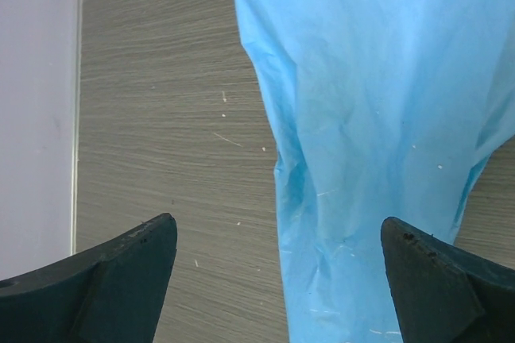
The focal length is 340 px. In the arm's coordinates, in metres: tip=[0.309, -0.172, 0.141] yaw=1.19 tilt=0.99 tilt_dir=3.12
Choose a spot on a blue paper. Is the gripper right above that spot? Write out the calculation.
Blue paper: at (408, 75)
Where the gripper would land: (335, 214)
Offset right in the picture ~ 0.047 m
Offset up in the picture ~ 0.076 m
Picture right, in the arm's axes = (cos(yaw), sin(yaw)) = (cos(1.19), sin(1.19)) = (0.372, 0.928)
Picture up, in the arm's axes = (-sin(yaw), cos(yaw)) = (-0.928, 0.372)
Move = offset right * picture right + offset up * picture up = 0.047 * (0.372, 0.928) + 0.076 * (-0.928, 0.372) = (-0.053, 0.072) m
Goal = tip + move = (0.309, -0.172) + (-0.053, 0.072) = (0.256, -0.100) m
Distance to move = sqrt((-0.053)**2 + 0.072**2) = 0.089 m
Lined up (within 0.02 m)? 0.089 >= 0.02, so no
